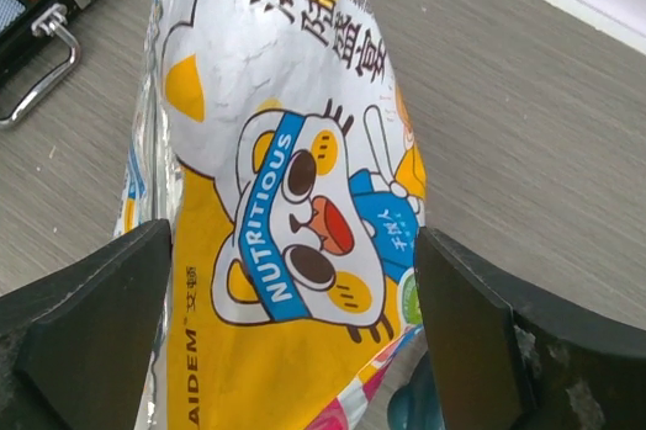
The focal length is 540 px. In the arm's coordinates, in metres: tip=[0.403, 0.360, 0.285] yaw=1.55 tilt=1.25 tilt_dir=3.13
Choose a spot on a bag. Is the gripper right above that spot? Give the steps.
Bag: at (274, 160)
Where the gripper would land: (295, 285)
Error right in the image ~ -0.010 m
Error up in the image ~ 0.053 m
Image right, in the arm's axes = (cos(yaw), sin(yaw)) = (cos(1.55), sin(1.55)) = (0.021, 1.000)
Image up, in the arm's axes = (-sin(yaw), cos(yaw)) = (-1.000, 0.021)
Move = error right * image right + error up * image up = -0.010 * (0.021, 1.000) + 0.053 * (-1.000, 0.021) = (-0.053, -0.009) m
New position = tip + move = (0.403, 0.360) + (-0.053, -0.009) = (0.350, 0.351) m
Distance to move = sqrt((-0.053)**2 + (-0.009)**2) = 0.054 m
Lined up (within 0.02 m)? 0.054 >= 0.02, so no
